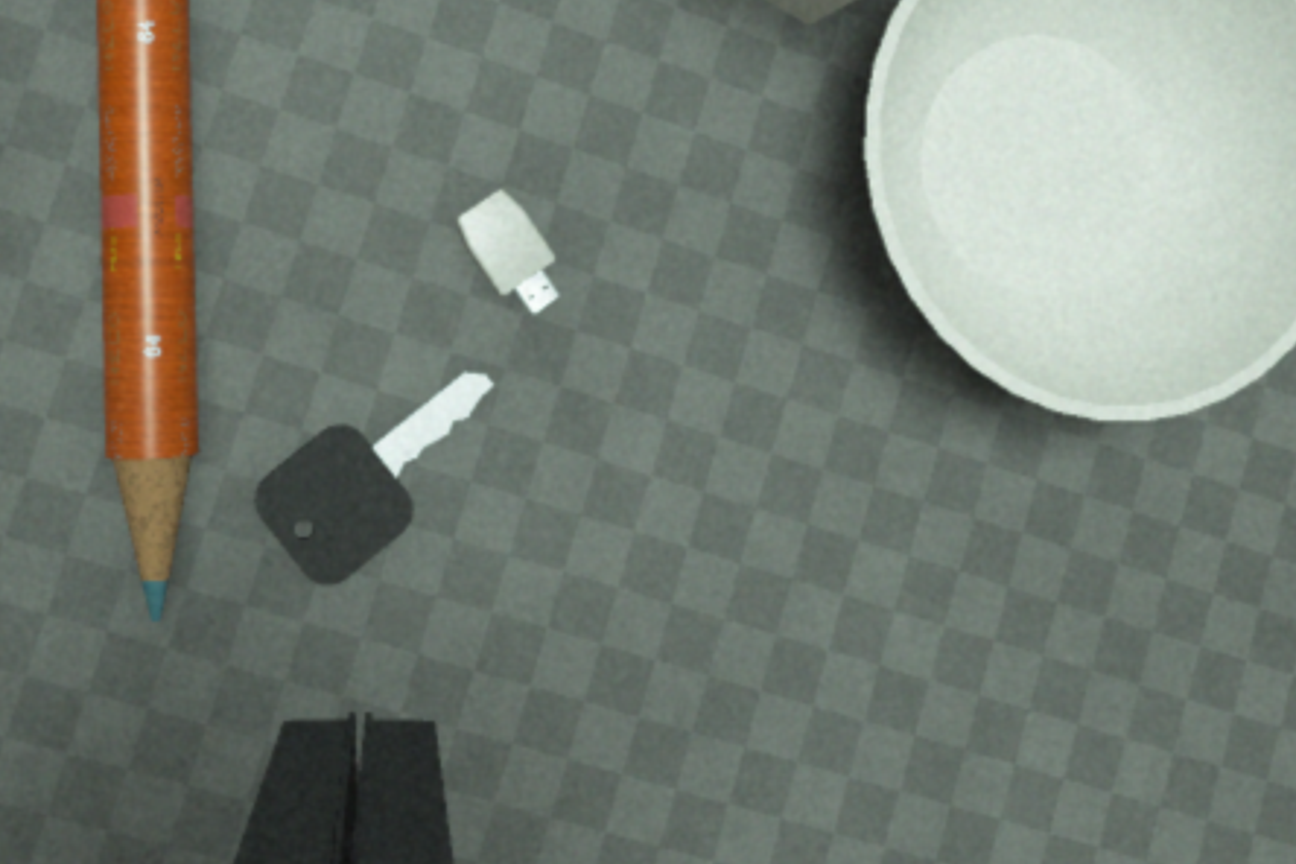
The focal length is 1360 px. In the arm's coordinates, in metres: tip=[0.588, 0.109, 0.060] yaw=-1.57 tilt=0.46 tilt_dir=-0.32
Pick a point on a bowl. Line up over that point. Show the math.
Bowl: at (1113, 150)
Spot straight below the gripper: (303, 549)
Gap right in the image ≈ 0.184 m
Gap up in the image ≈ 0.088 m
Image right, in the arm's axes = (cos(yaw), sin(yaw)) = (cos(-1.57), sin(-1.57)) = (0.001, -1.000)
Image up, in the arm's axes = (-sin(yaw), cos(yaw)) = (1.000, 0.001)
Move = gap right × image right + gap up × image up = 0.184 × (0.001, -1.000) + 0.088 × (1.000, 0.001) = (0.088, -0.184) m
New position = tip + move = (0.588, 0.109) + (0.088, -0.184) = (0.676, -0.075) m
Distance to move = √(0.088² + (-0.184)²) = 0.204 m
Lined up before moving (within 0.02 m)? 0.204 ≥ 0.02, so no
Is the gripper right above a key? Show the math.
Key: at (354, 486)
Spot straight below the gripper: (303, 549)
Gap right in the image ≈ 0.011 m
Gap up in the image ≈ 0.013 m
Image right, in the arm's axes = (cos(yaw), sin(yaw)) = (cos(-1.57), sin(-1.57)) = (0.001, -1.000)
Image up, in the arm's axes = (-sin(yaw), cos(yaw)) = (1.000, 0.001)
Move = gap right × image right + gap up × image up = 0.011 × (0.001, -1.000) + 0.013 × (1.000, 0.001) = (0.013, -0.011) m
New position = tip + move = (0.588, 0.109) + (0.013, -0.011) = (0.601, 0.098) m
Distance to move = √(0.013² + (-0.011)²) = 0.017 m
Lined up (within 0.02 m)? 0.017 < 0.02, so yes
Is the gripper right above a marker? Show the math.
Marker: at (147, 226)
Spot straight below the gripper: (303, 549)
Gap right in the image ≈ -0.031 m
Gap up in the image ≈ 0.064 m
Image right, in the arm's axes = (cos(yaw), sin(yaw)) = (cos(-1.57), sin(-1.57)) = (0.001, -1.000)
Image up, in the arm's axes = (-sin(yaw), cos(yaw)) = (1.000, 0.001)
Move = gap right × image right + gap up × image up = -0.031 × (0.001, -1.000) + 0.064 × (1.000, 0.001) = (0.064, 0.031) m
New position = tip + move = (0.588, 0.109) + (0.064, 0.031) = (0.652, 0.140) m
Distance to move = √(0.064² + 0.031²) = 0.071 m
Lined up (within 0.02 m)? 0.071 ≥ 0.02, so no
